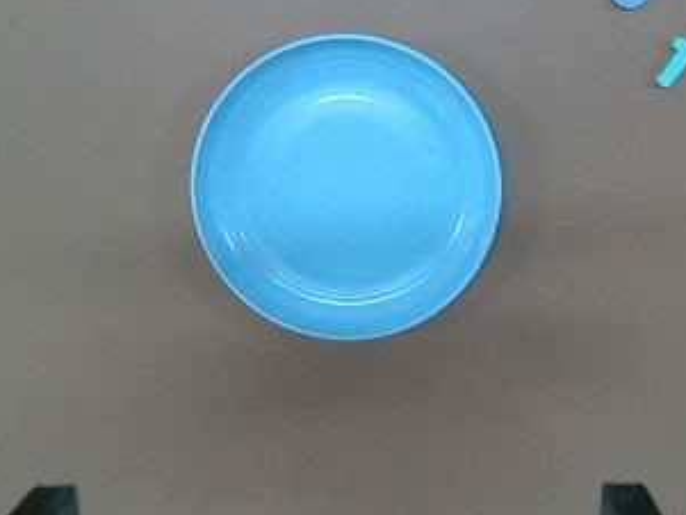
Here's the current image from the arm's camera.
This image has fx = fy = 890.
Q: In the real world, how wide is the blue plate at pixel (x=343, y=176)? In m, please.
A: 0.197 m
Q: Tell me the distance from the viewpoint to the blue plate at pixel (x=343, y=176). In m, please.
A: 0.582 m
